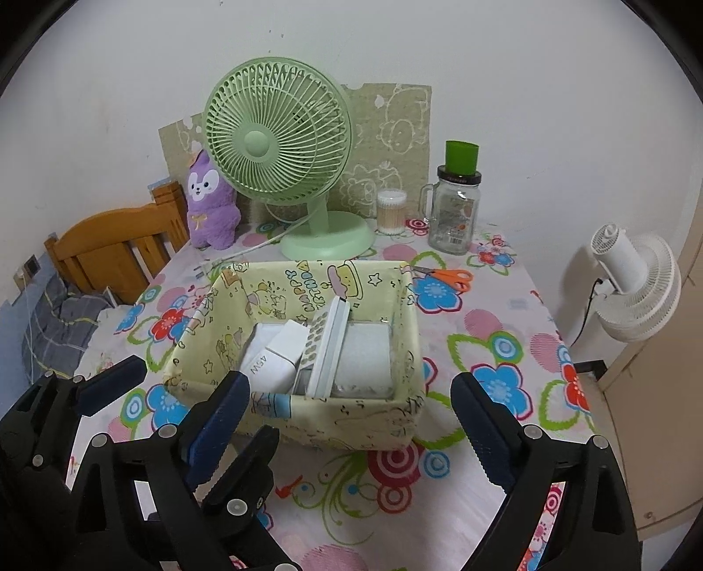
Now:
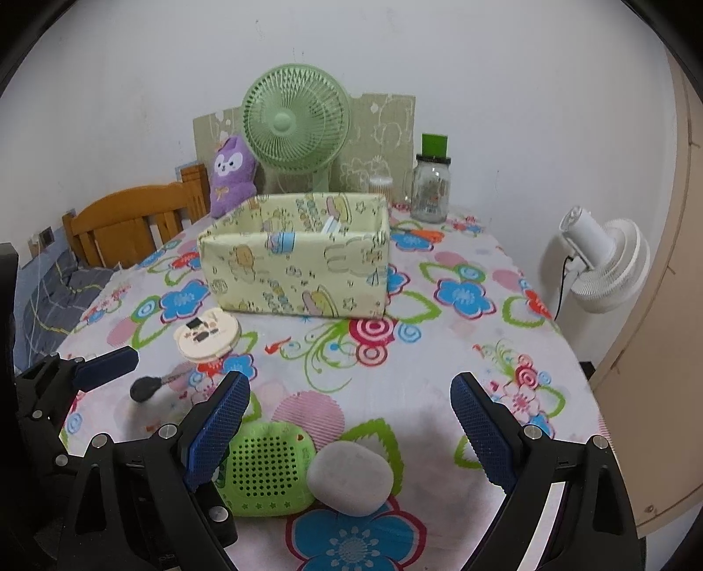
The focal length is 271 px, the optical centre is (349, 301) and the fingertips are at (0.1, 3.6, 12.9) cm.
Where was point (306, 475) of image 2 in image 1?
out of view
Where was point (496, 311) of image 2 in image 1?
[532, 412]
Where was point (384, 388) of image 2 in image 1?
[410, 540]
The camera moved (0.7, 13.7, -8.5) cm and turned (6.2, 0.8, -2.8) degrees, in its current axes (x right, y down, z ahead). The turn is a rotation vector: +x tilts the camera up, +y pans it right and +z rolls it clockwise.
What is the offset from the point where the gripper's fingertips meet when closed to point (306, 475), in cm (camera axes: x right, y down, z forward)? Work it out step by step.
In image 1: out of view, so can't triangulate
Depth by eye ≈ 14.0 cm
Right of the camera ≈ -2.6 cm
Down from the camera ≈ 10.7 cm
From the fingertips = (right, down, depth) - fingertips = (-2.6, 10.7, 14.0) - (0.1, 3.6, 12.9) = (-2.7, 7.1, 1.1) cm
Is that point where the fingertips would close? no
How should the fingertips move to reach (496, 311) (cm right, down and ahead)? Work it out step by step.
In image 1: (532, 412)
Lens distortion: too large to triangulate
Depth by eye ≈ 29.2 cm
Right of the camera ≈ 17.7 cm
Down from the camera ≈ 1.3 cm
From the fingertips = (right, down, depth) - fingertips = (17.7, 1.3, 29.2) - (0.1, 3.6, 12.9) = (17.6, -2.3, 16.3) cm
Is that point where the fingertips would close? no
